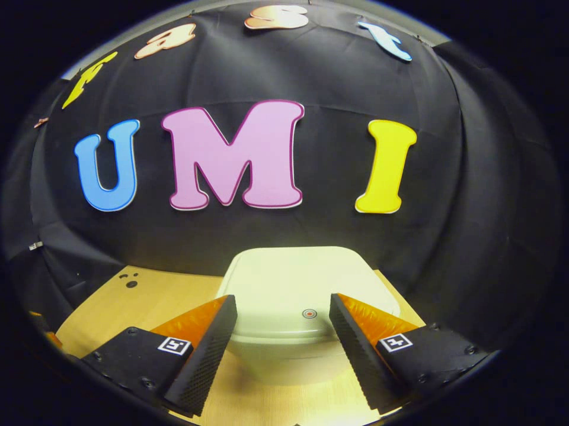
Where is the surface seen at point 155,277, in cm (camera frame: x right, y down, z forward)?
(-51.4, 28.9, 59.1)

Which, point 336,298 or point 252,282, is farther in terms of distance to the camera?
point 252,282

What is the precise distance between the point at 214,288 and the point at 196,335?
22.83 inches

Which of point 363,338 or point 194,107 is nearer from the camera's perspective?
point 363,338

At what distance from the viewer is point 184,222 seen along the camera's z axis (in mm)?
489

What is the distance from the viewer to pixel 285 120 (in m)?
0.390

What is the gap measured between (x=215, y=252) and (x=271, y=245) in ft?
0.598

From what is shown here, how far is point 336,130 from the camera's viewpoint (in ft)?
1.336

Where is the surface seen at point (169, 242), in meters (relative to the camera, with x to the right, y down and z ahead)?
(-0.369, 0.104, 0.529)

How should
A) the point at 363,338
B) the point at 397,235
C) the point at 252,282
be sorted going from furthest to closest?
the point at 397,235
the point at 252,282
the point at 363,338

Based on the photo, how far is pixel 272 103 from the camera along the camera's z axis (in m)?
0.371

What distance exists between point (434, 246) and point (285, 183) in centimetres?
65.5

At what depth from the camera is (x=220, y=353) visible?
8.0 cm

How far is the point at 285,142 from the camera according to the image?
0.413 m

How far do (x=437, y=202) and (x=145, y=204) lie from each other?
3.102 ft

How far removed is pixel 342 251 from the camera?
11.56 inches

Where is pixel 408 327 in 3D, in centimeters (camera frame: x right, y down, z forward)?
(7.3, 7.5, 7.4)

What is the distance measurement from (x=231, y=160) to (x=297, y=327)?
404mm

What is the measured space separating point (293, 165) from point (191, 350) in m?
0.436

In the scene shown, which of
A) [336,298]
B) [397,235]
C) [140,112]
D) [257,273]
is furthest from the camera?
[397,235]

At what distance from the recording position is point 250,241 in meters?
0.533

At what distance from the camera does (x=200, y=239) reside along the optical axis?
52.5 centimetres
